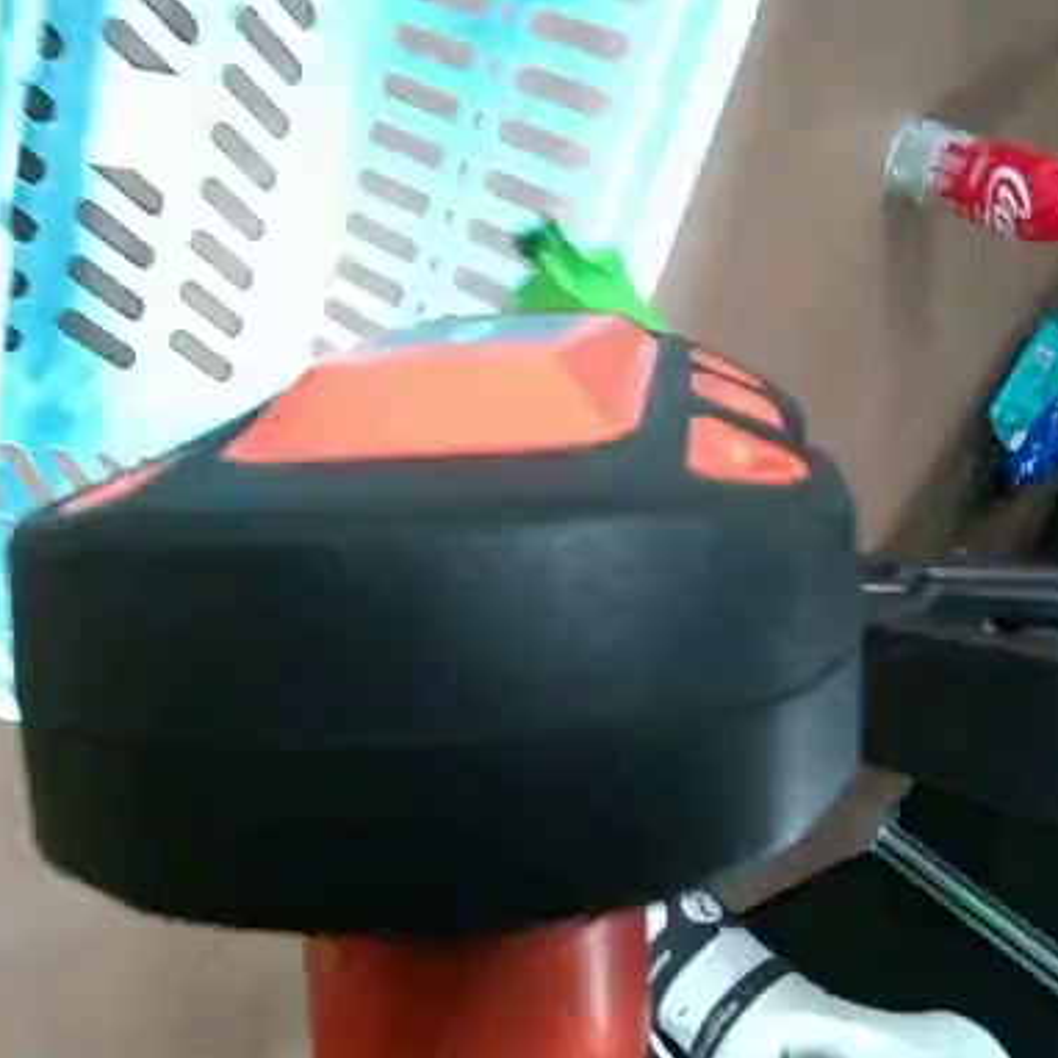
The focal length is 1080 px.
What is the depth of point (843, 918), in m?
1.510
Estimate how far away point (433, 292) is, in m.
0.462
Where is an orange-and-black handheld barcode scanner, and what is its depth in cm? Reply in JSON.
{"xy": [436, 663], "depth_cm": 6.8}
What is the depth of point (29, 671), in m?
0.077
